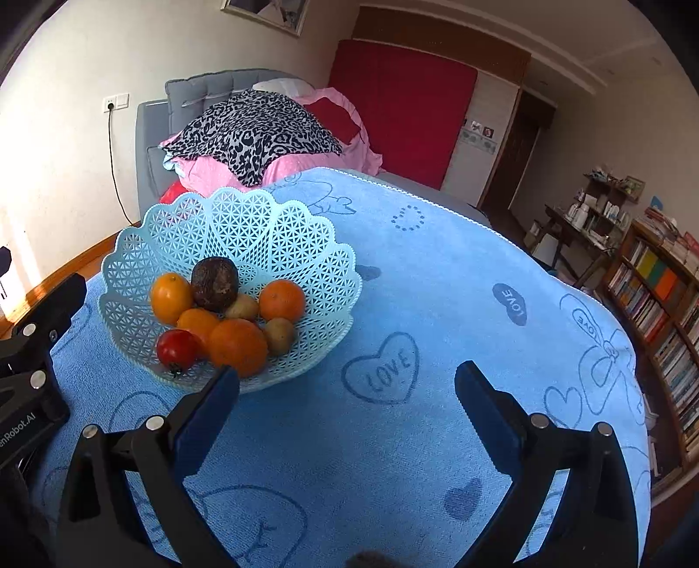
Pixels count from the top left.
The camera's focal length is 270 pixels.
greater camera distance (pixel (x=225, y=150), pixel (x=516, y=91)):
pixel (x=516, y=91)
pixel (x=172, y=133) distance from lens:
114.6cm
estimated 3D distance, pixel (x=516, y=91) to pixel (x=458, y=160):
138.2cm
